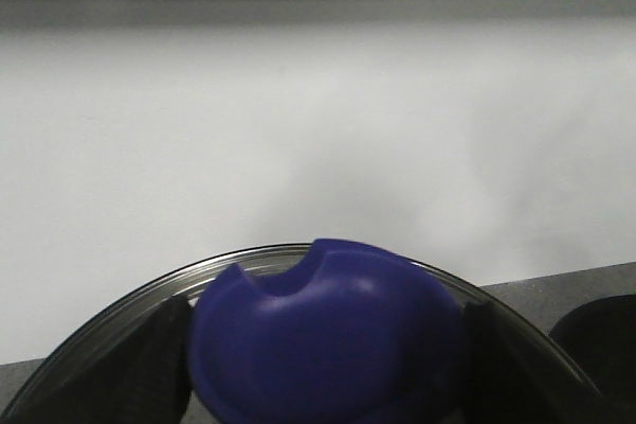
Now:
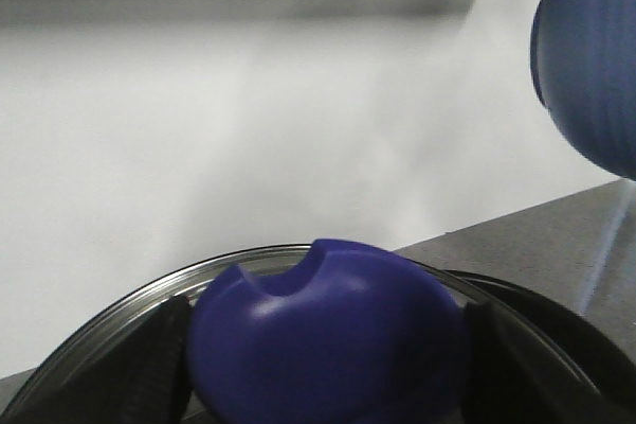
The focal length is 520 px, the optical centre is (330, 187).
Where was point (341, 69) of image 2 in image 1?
[557, 75]
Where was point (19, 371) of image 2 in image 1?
hidden
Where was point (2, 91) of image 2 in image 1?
[251, 86]
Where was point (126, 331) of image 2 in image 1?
on the gripper
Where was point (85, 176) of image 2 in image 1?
[303, 166]
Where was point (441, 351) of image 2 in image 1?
moved
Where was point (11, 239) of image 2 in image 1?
[238, 215]
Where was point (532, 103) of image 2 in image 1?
out of view
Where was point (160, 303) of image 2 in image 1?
on the gripper
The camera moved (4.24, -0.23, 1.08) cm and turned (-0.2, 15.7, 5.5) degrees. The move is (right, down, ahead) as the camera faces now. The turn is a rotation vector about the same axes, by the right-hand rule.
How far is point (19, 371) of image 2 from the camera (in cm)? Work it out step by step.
Same point in image 1: hidden, so can't triangulate
Depth by eye ≈ 41.2 cm
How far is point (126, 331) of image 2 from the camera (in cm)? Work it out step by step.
Same point in image 1: it moves with the camera, so can't triangulate
Depth by eye ≈ 9.2 cm
